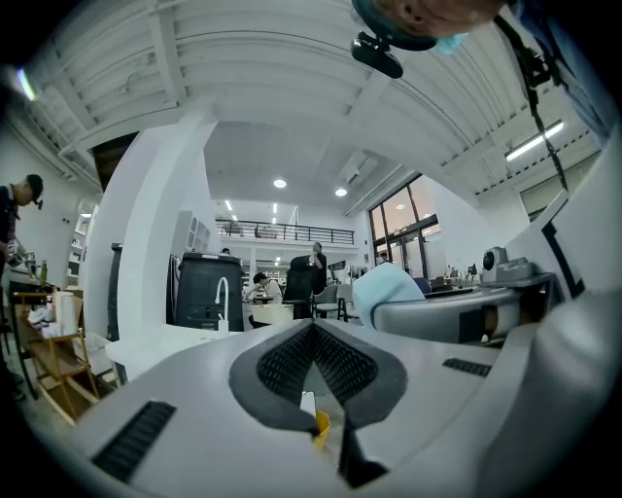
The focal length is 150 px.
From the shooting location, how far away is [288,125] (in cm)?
124.1

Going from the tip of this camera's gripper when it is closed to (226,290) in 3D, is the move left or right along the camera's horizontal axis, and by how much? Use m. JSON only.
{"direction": "left", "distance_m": 0.468}

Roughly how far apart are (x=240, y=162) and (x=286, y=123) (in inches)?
183.02

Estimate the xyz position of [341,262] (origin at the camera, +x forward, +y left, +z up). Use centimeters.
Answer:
(748.7, -157.7, -71.4)

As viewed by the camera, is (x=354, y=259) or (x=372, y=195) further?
(x=354, y=259)

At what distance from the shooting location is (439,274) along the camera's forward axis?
3601 mm

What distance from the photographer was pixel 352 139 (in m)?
1.387

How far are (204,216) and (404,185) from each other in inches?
257.01

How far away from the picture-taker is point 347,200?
6986 mm

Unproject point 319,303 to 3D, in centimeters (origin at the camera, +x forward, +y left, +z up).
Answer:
(208.2, -11.8, -82.2)

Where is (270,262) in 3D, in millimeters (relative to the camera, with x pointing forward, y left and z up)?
(6519, 1849, -626)

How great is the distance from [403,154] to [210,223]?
3873 mm

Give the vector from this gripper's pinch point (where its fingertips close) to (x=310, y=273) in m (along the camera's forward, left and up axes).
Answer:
(1.480, 0.016, -0.226)

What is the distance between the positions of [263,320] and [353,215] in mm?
7408

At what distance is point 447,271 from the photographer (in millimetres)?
2864

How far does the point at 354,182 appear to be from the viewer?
5.811m

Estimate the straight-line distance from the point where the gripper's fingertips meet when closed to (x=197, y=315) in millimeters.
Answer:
1296

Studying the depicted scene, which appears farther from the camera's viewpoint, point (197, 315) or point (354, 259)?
point (354, 259)

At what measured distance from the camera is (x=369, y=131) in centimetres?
130.8

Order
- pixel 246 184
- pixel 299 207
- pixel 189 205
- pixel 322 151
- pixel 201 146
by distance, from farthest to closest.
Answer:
pixel 299 207 > pixel 246 184 > pixel 322 151 > pixel 189 205 > pixel 201 146

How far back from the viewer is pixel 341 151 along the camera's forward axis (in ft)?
14.754

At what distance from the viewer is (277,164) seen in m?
4.979

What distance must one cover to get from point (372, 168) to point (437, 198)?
8.912ft

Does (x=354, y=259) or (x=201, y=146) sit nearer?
(x=201, y=146)

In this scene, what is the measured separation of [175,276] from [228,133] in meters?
4.845

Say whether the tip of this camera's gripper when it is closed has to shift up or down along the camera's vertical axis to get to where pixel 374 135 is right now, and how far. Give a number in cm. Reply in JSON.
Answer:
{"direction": "up", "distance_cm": 131.1}

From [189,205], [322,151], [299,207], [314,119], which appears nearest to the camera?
[314,119]
